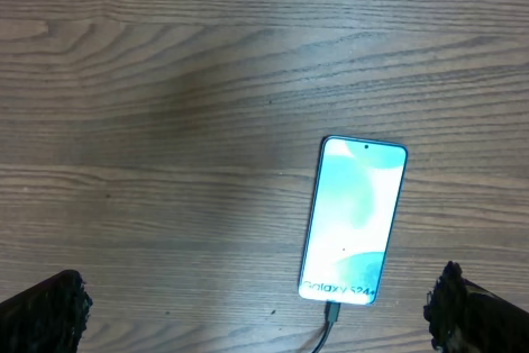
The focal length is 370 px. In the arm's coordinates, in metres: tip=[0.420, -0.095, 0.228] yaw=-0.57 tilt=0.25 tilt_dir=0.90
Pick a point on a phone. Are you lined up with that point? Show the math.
Phone: at (362, 163)
Where the gripper would land: (257, 147)
Error right in the picture ≈ 0.092 m
Error up in the picture ≈ -0.012 m
Picture right, in the arm's axes = (cos(yaw), sin(yaw)) = (cos(-0.57), sin(-0.57)) = (0.842, -0.540)
Picture up, in the arm's axes = (-sin(yaw), cos(yaw)) = (0.540, 0.842)
Move = error right × picture right + error up × picture up = 0.092 × (0.842, -0.540) + (-0.012) × (0.540, 0.842) = (0.071, -0.060) m
Goal = tip + move = (0.420, -0.095) + (0.071, -0.060) = (0.491, -0.155) m
Length of the move = √(0.071² + (-0.060)²) = 0.093 m
Lined up (within 0.02 m)? 0.093 ≥ 0.02, so no
